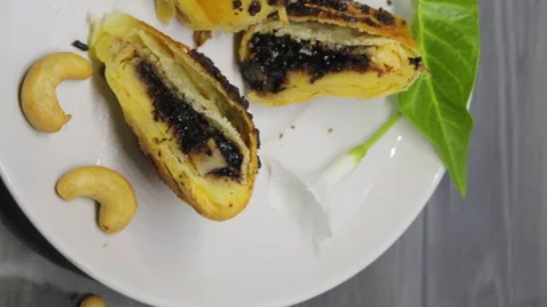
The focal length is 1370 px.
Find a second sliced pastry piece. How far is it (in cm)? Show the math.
Pixel: (182, 115)
Edges: (110, 16), (244, 206)
Apparent span = √((244 - 110)² + (206 - 16)²) = 232 px
True span ≈ 6.8 cm
Depth = focal length · true span / apparent span = 1370 · 6.8 / 232 = 40.2 cm
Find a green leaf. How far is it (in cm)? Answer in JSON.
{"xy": [443, 60], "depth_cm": 44.2}
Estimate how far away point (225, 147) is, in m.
0.406
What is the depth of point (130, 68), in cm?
40.3
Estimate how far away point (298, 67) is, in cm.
42.4
